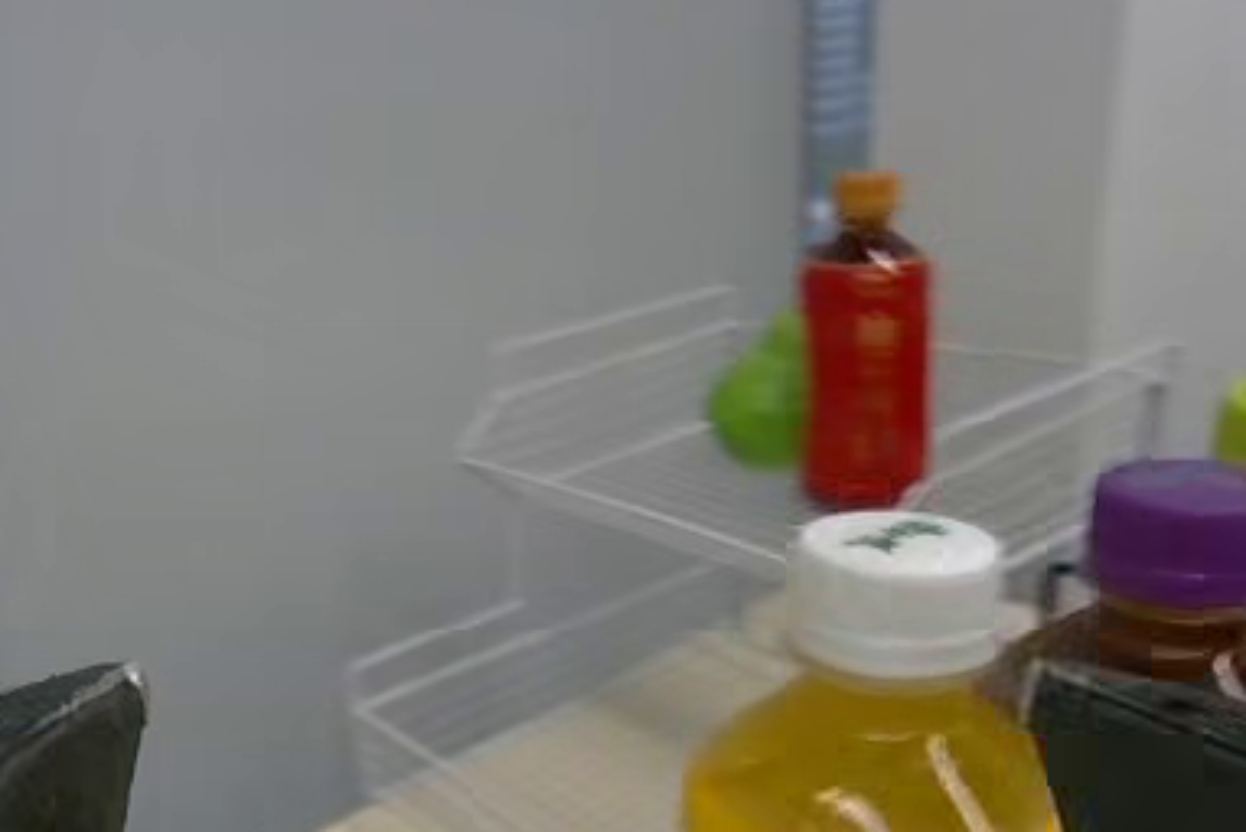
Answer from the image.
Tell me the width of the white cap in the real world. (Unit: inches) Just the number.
1.1
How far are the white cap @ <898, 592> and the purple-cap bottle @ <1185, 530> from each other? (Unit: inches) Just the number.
2.1
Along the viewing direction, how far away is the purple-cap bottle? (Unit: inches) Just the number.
7.6
